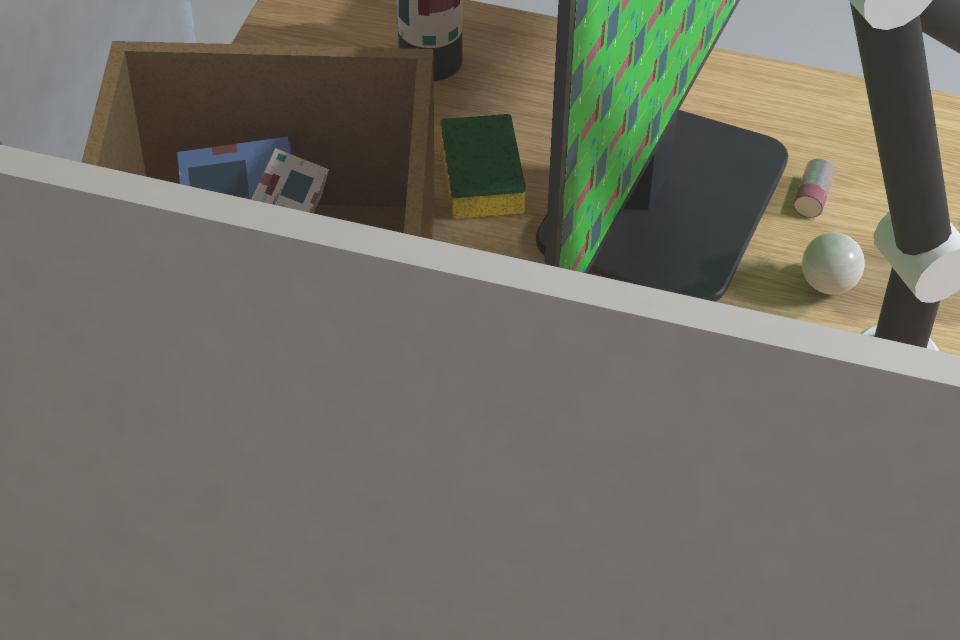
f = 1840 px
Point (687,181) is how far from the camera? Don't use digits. one hundred sixty-two centimetres
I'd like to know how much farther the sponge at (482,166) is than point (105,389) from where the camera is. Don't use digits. fifty-one centimetres
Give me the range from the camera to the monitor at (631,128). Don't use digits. one hundred thirty-nine centimetres
